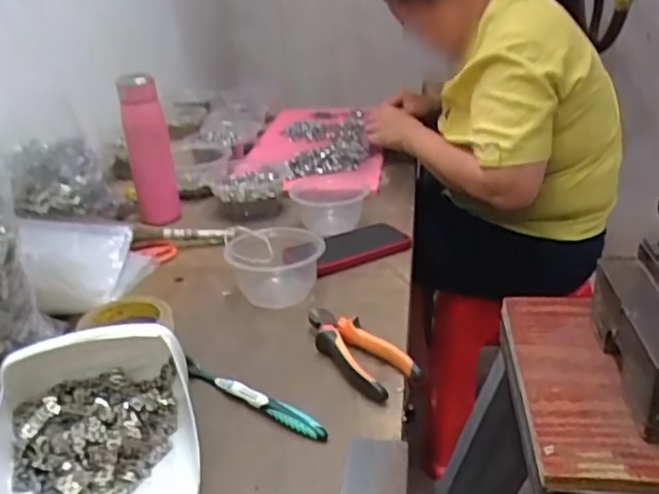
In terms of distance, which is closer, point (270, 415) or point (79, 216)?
point (270, 415)

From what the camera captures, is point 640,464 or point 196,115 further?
point 196,115

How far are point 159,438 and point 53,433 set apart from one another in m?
0.081

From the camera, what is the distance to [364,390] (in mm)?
573

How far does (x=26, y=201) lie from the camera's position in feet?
2.813

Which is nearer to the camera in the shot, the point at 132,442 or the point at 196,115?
the point at 132,442

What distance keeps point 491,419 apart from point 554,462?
295mm

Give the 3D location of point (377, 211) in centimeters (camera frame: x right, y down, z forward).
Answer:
(7.3, -5.5, 96.0)

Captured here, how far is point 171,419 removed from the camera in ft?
1.770

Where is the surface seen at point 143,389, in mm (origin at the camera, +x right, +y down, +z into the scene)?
(-168, 129, 568)

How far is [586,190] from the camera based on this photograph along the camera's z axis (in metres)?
1.088

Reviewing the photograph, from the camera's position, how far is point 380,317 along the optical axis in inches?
28.49

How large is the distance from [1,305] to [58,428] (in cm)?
12.6

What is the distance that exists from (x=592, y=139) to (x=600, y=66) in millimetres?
122

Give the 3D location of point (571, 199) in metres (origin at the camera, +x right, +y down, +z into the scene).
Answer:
(0.418, -0.082, 1.077)

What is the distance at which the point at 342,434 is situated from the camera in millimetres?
526

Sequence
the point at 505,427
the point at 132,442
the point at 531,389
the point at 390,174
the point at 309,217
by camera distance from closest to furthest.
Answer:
the point at 132,442, the point at 531,389, the point at 505,427, the point at 309,217, the point at 390,174

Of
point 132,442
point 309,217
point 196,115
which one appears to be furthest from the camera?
point 196,115

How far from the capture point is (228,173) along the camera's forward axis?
3.386 feet

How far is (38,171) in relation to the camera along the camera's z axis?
88.0cm

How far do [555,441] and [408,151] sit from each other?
2.341 ft

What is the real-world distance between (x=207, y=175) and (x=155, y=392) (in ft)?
1.844

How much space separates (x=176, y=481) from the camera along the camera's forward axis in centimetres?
48.3
